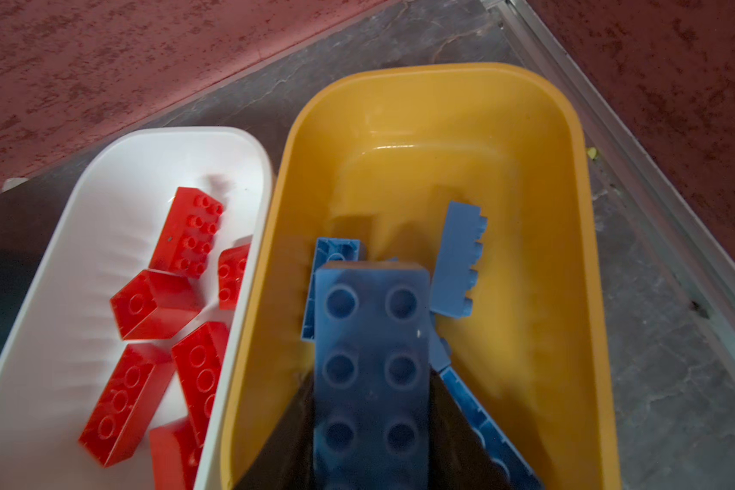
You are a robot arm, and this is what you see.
The blue brick at (x=464, y=226) is roughly 2 cm across.
The white container at (x=62, y=348) has a depth from the camera of 21 cm.
When the blue brick at (x=464, y=226) and the yellow container at (x=407, y=140) are compared by distance to the camera, the closer is the blue brick.
A ruler laid along the blue brick at (x=464, y=226) would read about 6 cm.
